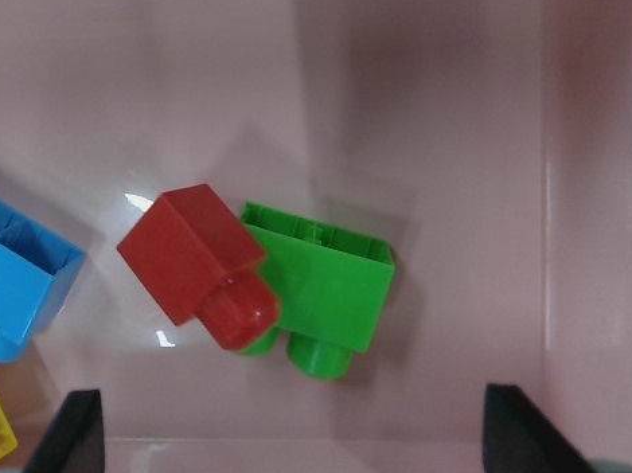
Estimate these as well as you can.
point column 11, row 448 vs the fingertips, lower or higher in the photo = Lower.
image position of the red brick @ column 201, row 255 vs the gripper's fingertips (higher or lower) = Higher.
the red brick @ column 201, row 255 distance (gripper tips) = 5.8 cm.
